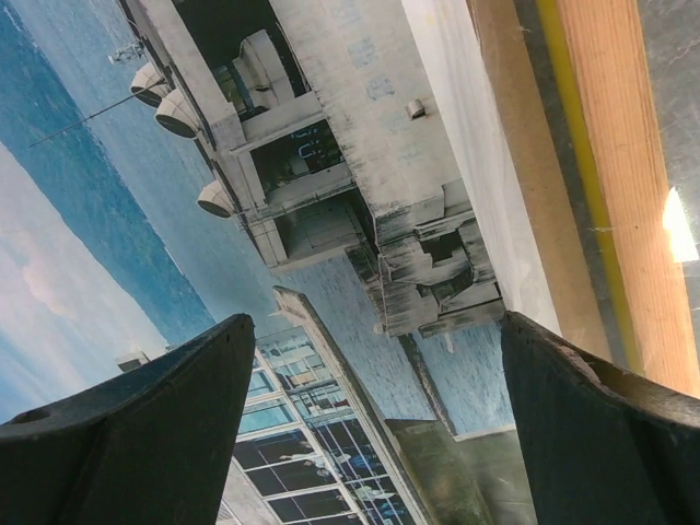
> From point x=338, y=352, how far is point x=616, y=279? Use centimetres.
roughly 9.3 centimetres
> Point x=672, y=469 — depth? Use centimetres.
roughly 5.9 centimetres
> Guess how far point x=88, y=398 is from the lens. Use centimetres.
roughly 8.6 centimetres
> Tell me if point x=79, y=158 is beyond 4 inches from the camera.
yes
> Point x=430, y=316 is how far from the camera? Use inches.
roughly 6.0 inches
